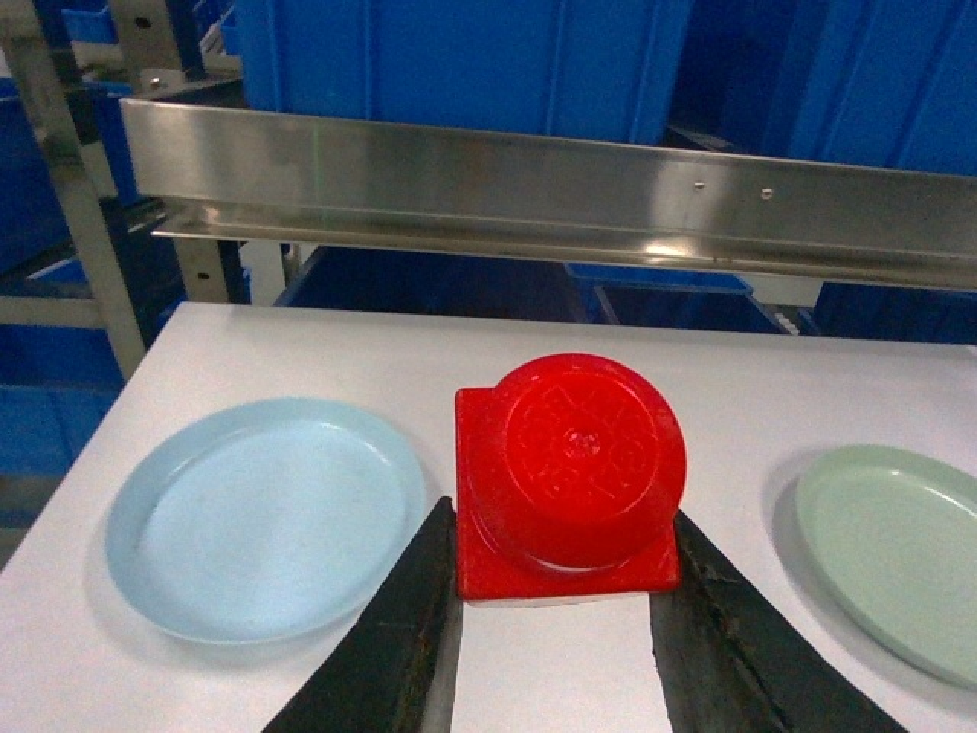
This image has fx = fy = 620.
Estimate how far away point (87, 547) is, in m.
0.346
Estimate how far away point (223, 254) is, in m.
0.558
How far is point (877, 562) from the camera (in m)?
0.393
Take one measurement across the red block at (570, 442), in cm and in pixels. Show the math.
Physical span ≈ 3.3 cm
Edges: (568, 353), (574, 594)
Span in the image = √((574 - 568)² + (594 - 353)²) = 241 px
